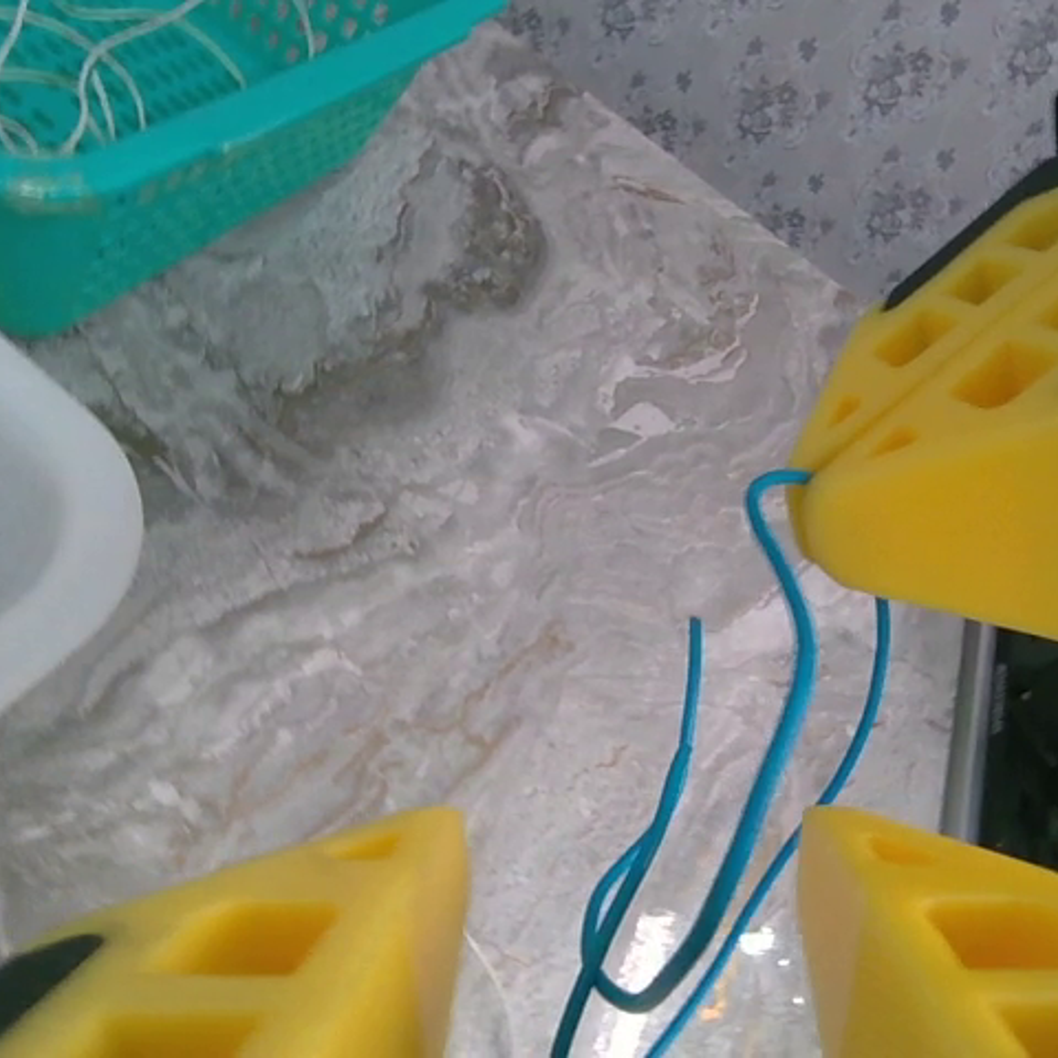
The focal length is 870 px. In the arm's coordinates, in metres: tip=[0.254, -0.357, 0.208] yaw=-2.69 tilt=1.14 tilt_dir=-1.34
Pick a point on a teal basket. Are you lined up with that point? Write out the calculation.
Teal basket: at (38, 241)
Where the gripper would land, going straight down: (319, 1039)
Error right in the picture ≈ -0.127 m
Error up in the picture ≈ 0.175 m
Picture right, in the arm's axes = (cos(yaw), sin(yaw)) = (cos(-2.69), sin(-2.69)) = (-0.900, -0.436)
Picture up, in the arm's axes = (-sin(yaw), cos(yaw)) = (0.436, -0.900)
Move = error right × picture right + error up × picture up = -0.127 × (-0.900, -0.436) + 0.175 × (0.436, -0.900) = (0.191, -0.102) m
Target = tip + move = (0.254, -0.357) + (0.191, -0.102) = (0.445, -0.459) m
Length of the move = √(0.191² + (-0.102)²) = 0.217 m
Lined up (within 0.02 m)? 0.217 ≥ 0.02, so no
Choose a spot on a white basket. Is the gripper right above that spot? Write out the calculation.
White basket: at (23, 512)
Where the gripper would land, going straight down: (319, 1039)
Error right in the picture ≈ -0.094 m
Error up in the picture ≈ 0.080 m
Picture right, in the arm's axes = (cos(yaw), sin(yaw)) = (cos(-2.69), sin(-2.69)) = (-0.900, -0.436)
Picture up, in the arm's axes = (-sin(yaw), cos(yaw)) = (0.436, -0.900)
Move = error right × picture right + error up × picture up = -0.094 × (-0.900, -0.436) + 0.080 × (0.436, -0.900) = (0.119, -0.031) m
Target = tip + move = (0.254, -0.357) + (0.119, -0.031) = (0.373, -0.388) m
Length of the move = √(0.119² + (-0.031)²) = 0.123 m
Lined up (within 0.02 m)? 0.123 ≥ 0.02, so no
